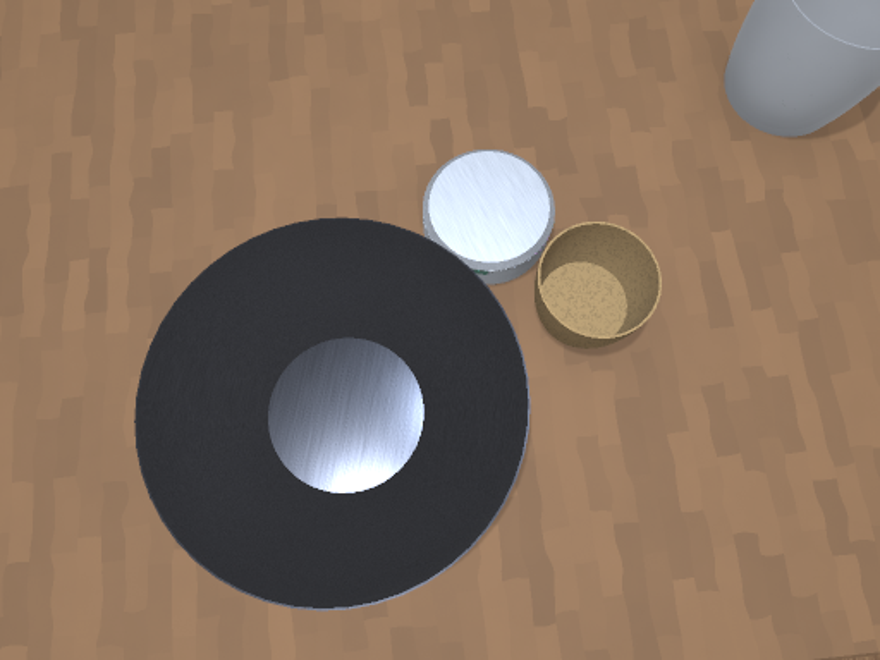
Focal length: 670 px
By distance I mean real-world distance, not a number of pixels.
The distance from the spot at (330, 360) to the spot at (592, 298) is 17.6 centimetres.
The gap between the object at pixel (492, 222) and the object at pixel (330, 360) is 1.9 centimetres.
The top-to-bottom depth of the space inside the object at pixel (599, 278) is 4.9 centimetres.
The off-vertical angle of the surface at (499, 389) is 45°.
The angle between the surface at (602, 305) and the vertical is 90°.
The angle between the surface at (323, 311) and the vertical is 54°.
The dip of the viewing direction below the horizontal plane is 75°.
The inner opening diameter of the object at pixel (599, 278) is 7.0 centimetres.
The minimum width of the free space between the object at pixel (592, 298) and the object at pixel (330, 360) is 2.5 centimetres.
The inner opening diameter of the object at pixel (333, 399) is 21.6 centimetres.
